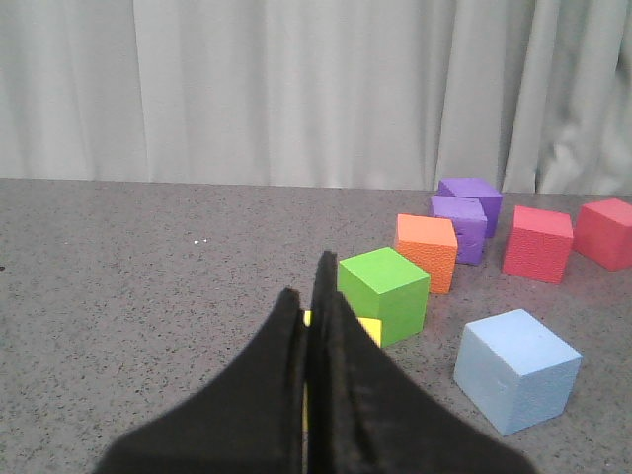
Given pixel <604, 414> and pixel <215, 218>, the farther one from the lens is pixel <215, 218>.
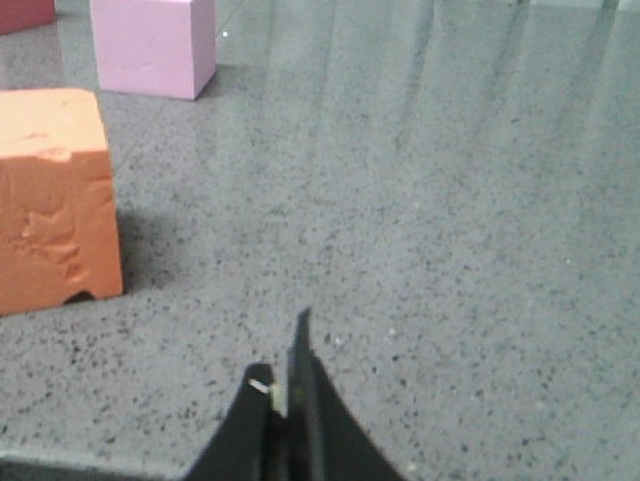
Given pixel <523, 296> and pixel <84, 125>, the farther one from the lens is pixel <523, 296>.
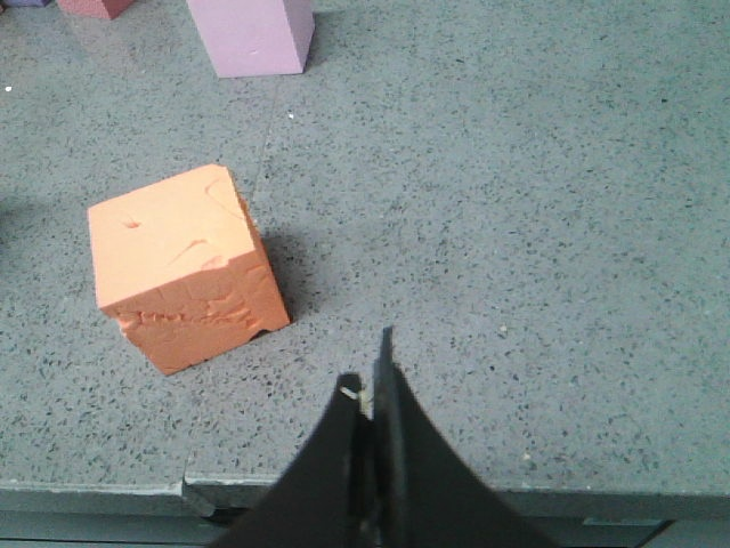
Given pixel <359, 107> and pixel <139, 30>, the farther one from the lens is pixel <139, 30>.
